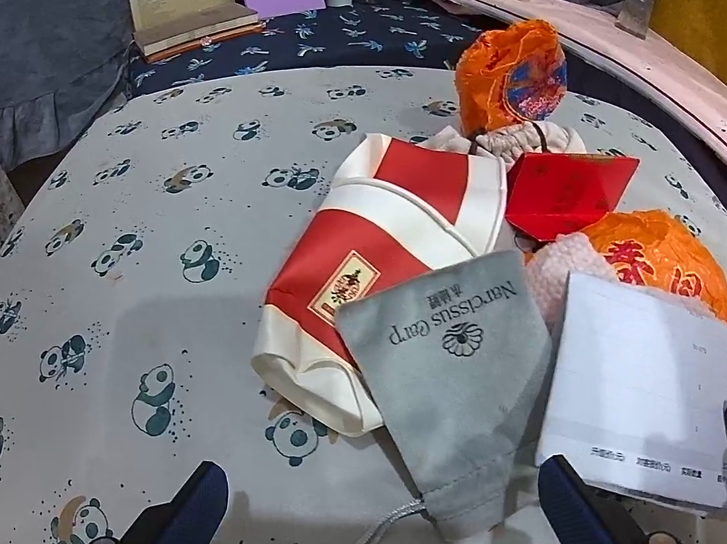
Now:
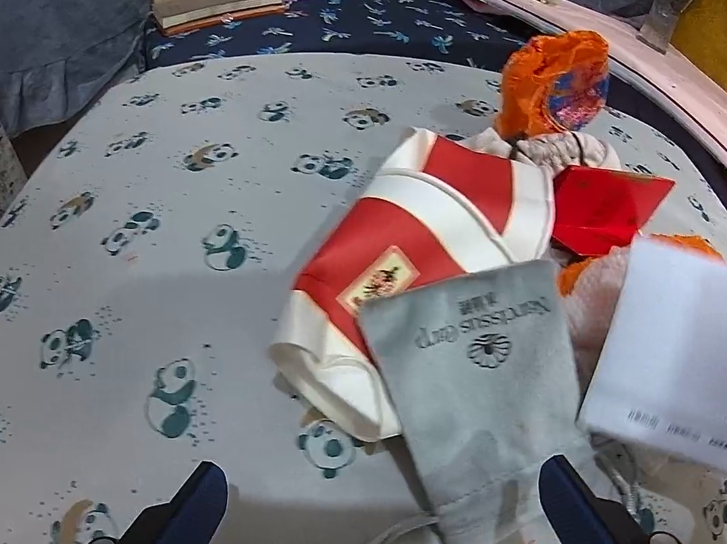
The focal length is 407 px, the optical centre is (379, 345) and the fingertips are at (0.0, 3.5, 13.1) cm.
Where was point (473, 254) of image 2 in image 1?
[433, 251]
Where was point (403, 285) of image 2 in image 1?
[366, 287]
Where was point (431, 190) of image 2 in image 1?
[383, 194]
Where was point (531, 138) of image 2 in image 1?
[491, 132]
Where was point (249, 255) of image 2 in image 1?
[222, 266]
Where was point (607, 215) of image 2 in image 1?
[572, 200]
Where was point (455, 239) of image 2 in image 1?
[413, 238]
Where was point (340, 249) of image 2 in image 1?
[304, 260]
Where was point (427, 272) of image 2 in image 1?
[388, 272]
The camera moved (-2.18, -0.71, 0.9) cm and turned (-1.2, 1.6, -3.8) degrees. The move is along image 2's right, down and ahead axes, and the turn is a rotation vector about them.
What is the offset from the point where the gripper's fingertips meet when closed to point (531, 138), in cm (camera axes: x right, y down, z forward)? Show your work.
In image 1: (491, 132)
Lens distortion: too large to triangulate
Estimated depth ≈ 23.0 cm
Right of the camera ≈ 10.0 cm
Down from the camera ≈ -13.6 cm
Offset = (right, down, depth) - fingertips = (10.0, -13.6, 23.0) - (0.0, 3.5, 13.1) = (10.0, -17.1, 9.9) cm
If I closed now, would that point be between the fingertips? no
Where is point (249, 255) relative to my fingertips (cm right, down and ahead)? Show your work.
In image 1: (222, 266)
Lens distortion: too large to triangulate
Estimated depth ≈ 19.0 cm
Right of the camera ≈ -6.4 cm
Down from the camera ≈ -4.4 cm
Offset = (right, down, depth) - fingertips = (-6.4, -4.4, 19.0) - (0.0, 3.5, 13.1) = (-6.4, -7.9, 5.9) cm
If I closed now, would that point be between the fingertips? no
